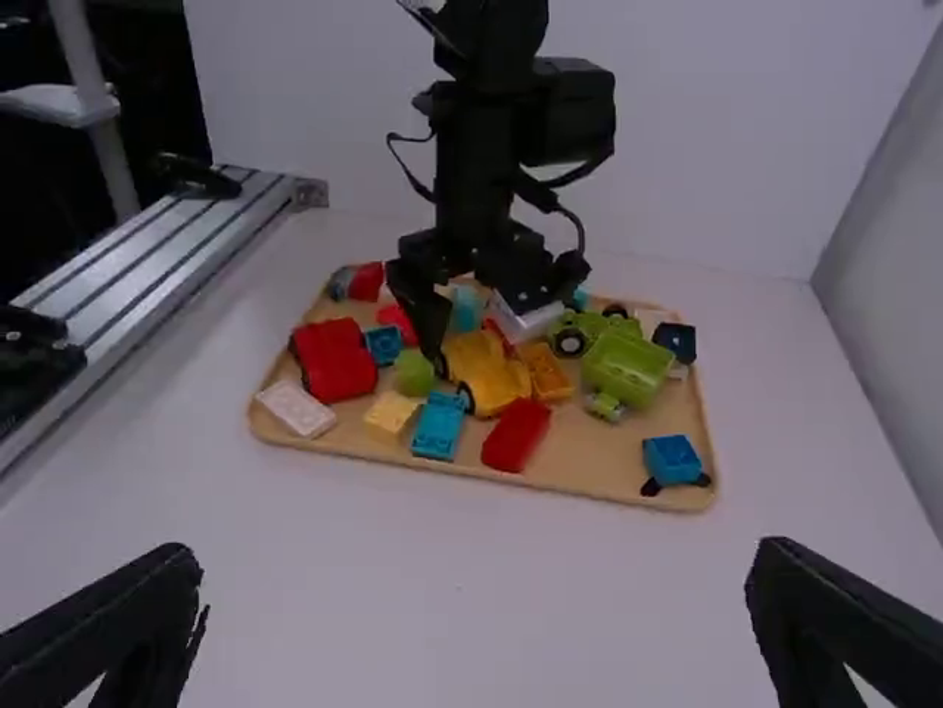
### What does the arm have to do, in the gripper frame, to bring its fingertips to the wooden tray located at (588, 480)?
8.7 cm right / 20.5 cm down / 29.2 cm forward

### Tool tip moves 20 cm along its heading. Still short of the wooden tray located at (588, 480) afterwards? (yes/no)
Yes

